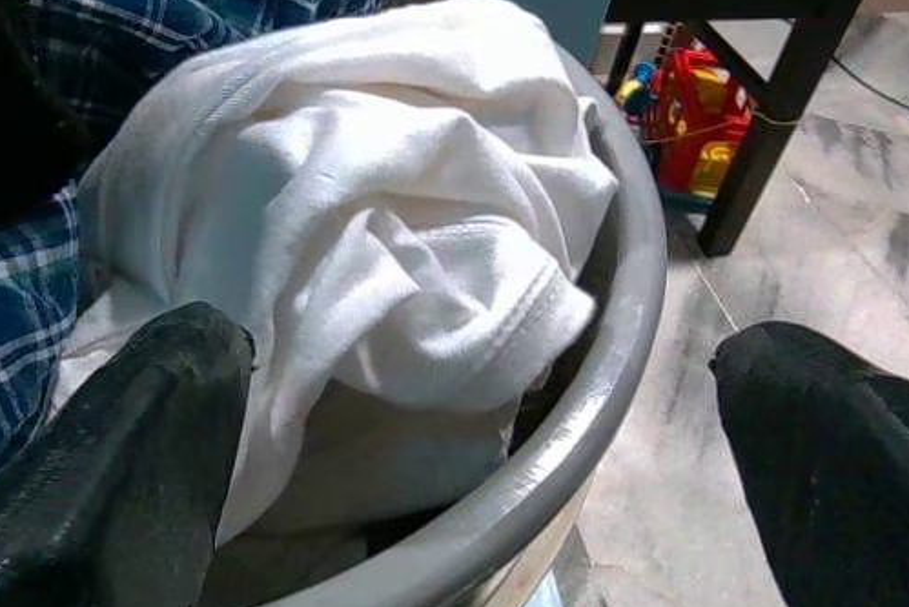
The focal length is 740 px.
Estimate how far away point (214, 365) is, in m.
0.087
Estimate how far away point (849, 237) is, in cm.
108.1
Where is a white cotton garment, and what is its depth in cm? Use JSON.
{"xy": [379, 188], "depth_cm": 14.4}
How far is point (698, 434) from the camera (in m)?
0.855
